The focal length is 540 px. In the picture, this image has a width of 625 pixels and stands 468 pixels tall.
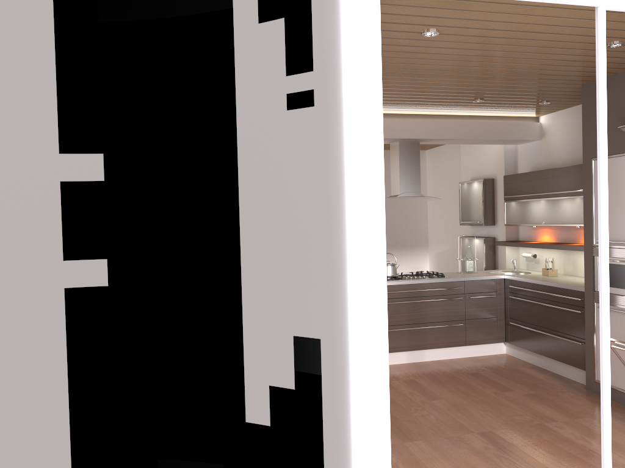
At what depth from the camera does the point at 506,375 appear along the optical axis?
5312mm

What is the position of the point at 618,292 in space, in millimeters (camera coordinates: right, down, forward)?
(2506, 482, 4431)

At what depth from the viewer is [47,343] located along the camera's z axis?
181cm

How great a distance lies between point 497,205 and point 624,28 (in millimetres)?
3659

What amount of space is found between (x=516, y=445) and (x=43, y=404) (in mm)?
3096

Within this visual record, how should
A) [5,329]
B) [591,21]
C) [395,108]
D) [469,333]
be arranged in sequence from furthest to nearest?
[469,333], [395,108], [591,21], [5,329]

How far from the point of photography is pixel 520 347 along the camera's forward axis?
19.0 ft

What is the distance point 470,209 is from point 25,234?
6.18 metres

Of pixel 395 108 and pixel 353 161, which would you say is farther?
pixel 395 108

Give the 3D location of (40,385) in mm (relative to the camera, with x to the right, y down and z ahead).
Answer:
(-907, 506, 1805)

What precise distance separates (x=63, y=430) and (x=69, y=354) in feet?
0.85

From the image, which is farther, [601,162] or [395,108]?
[395,108]

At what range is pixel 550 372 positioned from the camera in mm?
5373

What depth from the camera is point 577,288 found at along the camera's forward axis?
494 centimetres

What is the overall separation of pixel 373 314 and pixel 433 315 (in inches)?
154

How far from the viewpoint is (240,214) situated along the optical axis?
1957 millimetres

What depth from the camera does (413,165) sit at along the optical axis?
5.92 meters

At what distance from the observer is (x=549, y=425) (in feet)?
13.2

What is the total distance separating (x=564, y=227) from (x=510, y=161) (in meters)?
1.19

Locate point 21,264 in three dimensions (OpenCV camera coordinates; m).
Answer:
(-0.96, 0.10, 1.78)

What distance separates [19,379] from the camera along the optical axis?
1.79 metres

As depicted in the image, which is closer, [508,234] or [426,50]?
[426,50]

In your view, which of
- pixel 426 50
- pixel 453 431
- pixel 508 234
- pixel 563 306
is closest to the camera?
pixel 426 50
